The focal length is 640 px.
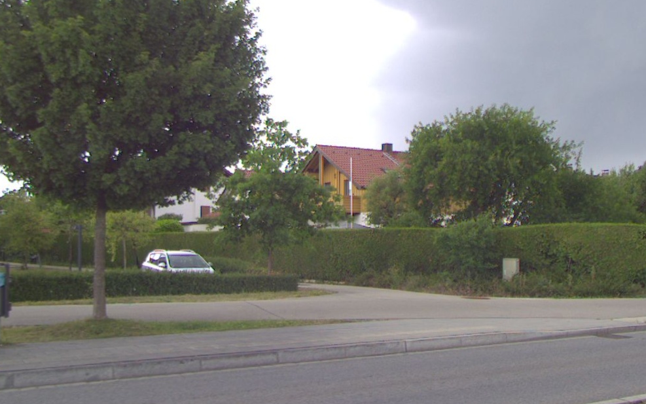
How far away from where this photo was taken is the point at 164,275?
17736mm

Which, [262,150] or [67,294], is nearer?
[67,294]

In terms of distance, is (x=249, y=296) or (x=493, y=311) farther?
(x=249, y=296)

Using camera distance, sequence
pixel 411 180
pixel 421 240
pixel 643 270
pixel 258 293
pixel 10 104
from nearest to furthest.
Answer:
pixel 10 104 < pixel 258 293 < pixel 643 270 < pixel 421 240 < pixel 411 180

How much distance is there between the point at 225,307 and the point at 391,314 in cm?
343

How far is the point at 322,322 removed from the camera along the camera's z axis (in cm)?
1090

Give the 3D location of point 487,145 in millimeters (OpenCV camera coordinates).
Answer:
(5934, -1964, 23595)

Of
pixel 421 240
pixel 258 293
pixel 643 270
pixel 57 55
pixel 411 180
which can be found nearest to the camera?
pixel 57 55

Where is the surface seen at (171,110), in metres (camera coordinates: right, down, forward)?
(-2.21, -1.28, 9.36)

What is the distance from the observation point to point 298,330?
994 centimetres

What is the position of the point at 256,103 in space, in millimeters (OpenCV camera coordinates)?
(-1013, -1419, 9704)

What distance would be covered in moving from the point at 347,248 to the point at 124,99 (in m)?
18.0

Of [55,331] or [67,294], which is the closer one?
[55,331]

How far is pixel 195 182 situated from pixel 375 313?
14.0 feet

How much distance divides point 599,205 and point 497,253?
5493 millimetres

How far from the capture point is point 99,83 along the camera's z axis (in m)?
9.37

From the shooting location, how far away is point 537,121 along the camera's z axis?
24375mm

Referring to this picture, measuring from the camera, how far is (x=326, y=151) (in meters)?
41.7

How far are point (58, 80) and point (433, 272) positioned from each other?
49.0 feet

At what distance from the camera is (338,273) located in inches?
1062

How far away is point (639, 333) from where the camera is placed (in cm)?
1103

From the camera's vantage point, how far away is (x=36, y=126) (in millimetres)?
8591

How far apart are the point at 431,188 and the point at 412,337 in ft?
50.4
